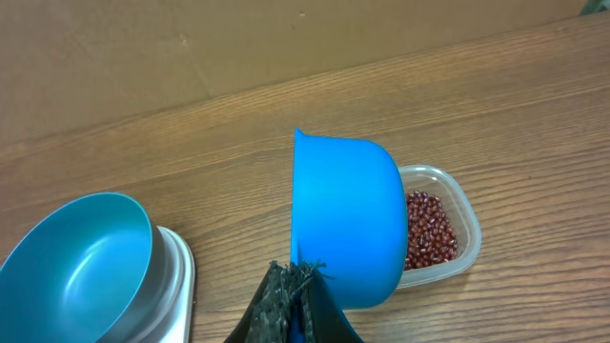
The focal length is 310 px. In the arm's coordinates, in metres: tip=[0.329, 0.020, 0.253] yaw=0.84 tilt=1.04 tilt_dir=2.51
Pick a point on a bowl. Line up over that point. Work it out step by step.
Bowl: at (424, 177)
Going straight down, the gripper lands: below the picture
Offset right in the picture: about 0.098 m
Offset up in the picture: about 0.155 m
Picture right, in the arm's axes = (cos(yaw), sin(yaw)) = (cos(0.84), sin(0.84)) = (0.667, 0.745)
Picture up, in the arm's axes = (-sin(yaw), cos(yaw)) = (-0.745, 0.667)
Move = offset right * picture right + offset up * picture up = 0.098 * (0.667, 0.745) + 0.155 * (-0.745, 0.667) = (-0.050, 0.176) m
Target = tip + move = (0.329, 0.020) + (-0.050, 0.176) = (0.279, 0.196) m
Length of the move = sqrt((-0.050)^2 + 0.176^2) = 0.183 m
Lined up already (within 0.02 m)? 0.183 >= 0.02, so no
